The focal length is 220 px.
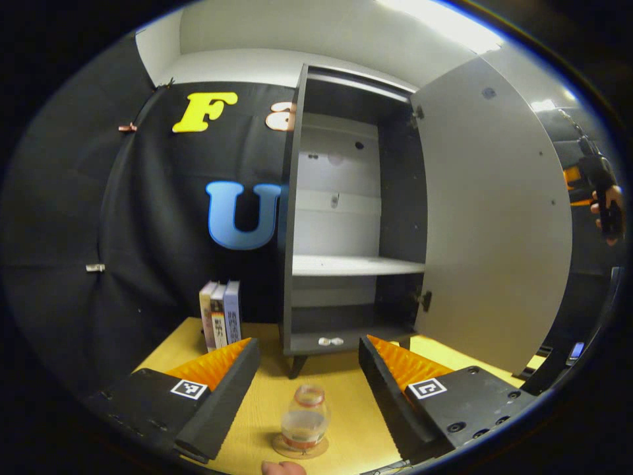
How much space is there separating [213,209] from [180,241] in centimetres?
20.3

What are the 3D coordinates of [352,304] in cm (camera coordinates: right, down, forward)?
(13.2, 27.5, 72.2)

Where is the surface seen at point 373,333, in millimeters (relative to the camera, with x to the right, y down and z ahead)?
(155, 289, 496)

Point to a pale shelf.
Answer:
(355,265)

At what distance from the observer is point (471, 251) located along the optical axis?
13.87 inches

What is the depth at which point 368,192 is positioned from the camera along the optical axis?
749 mm

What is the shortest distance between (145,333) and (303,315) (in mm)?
808

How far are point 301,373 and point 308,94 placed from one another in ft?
3.18

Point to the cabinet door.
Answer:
(491, 218)

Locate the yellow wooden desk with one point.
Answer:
[342, 402]

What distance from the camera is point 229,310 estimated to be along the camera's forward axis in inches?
17.41

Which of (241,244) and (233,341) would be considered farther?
(241,244)

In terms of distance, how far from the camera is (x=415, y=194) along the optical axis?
0.56 metres

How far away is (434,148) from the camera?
45.0 cm

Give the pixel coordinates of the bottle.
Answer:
(304, 418)

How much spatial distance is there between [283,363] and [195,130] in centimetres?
110.9

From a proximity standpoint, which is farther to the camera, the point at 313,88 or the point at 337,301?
the point at 337,301

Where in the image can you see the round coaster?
(301, 454)

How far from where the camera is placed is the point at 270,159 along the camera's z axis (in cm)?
84.4

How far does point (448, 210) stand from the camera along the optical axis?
42.3 centimetres

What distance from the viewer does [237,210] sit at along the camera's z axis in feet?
2.61

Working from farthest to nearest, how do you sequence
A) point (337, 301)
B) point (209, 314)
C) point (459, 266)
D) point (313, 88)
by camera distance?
point (337, 301) > point (313, 88) > point (209, 314) > point (459, 266)
